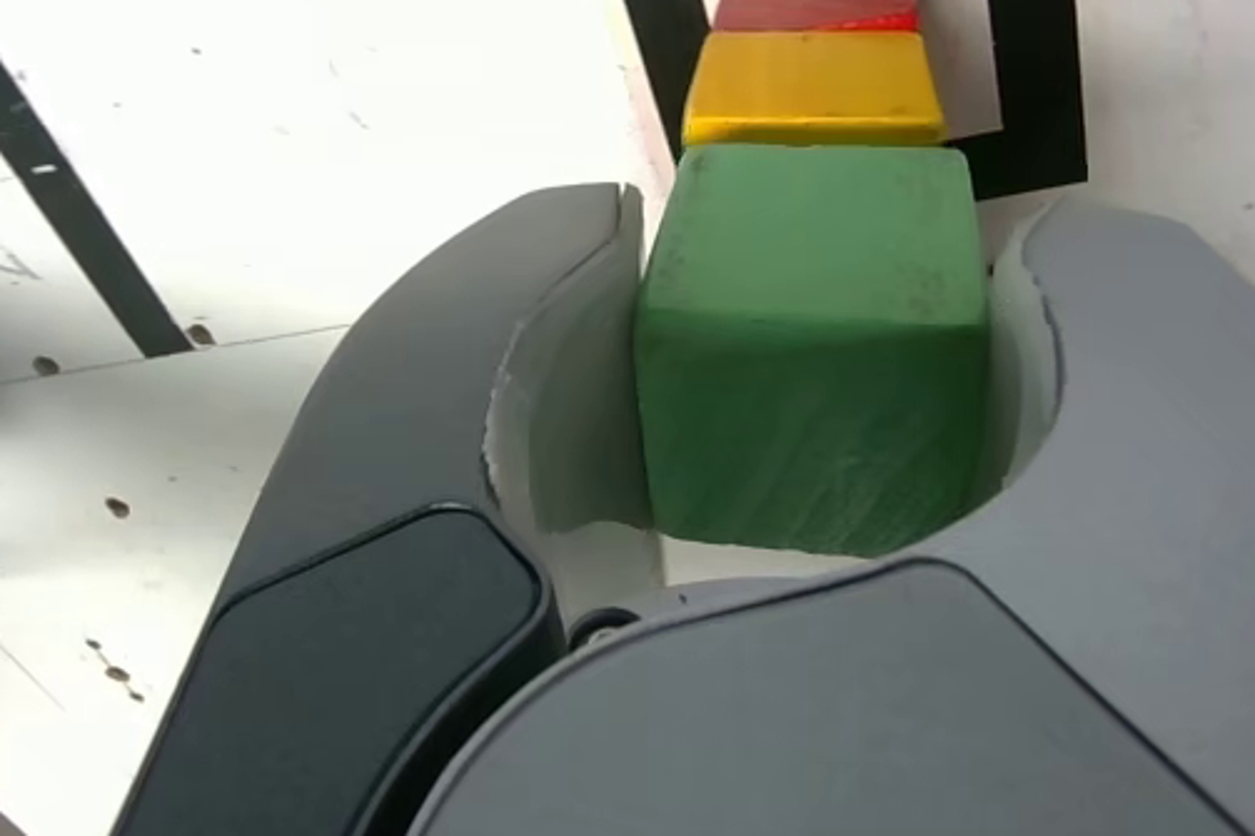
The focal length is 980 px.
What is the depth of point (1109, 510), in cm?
6.4
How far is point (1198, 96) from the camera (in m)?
0.220
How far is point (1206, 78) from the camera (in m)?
0.217
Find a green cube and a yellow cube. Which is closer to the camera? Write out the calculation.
Green cube: pixel (812, 298), depth: about 10.8 cm
Yellow cube: pixel (767, 86), depth: about 16.3 cm
Comparison: 10.8 < 16.3
Closer to the camera: green cube
